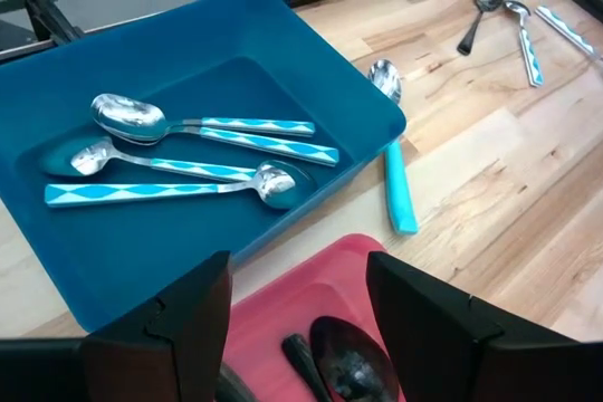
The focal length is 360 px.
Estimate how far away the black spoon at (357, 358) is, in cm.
23.4
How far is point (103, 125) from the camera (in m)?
0.277
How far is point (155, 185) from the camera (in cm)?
26.9
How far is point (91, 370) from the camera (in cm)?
3.6
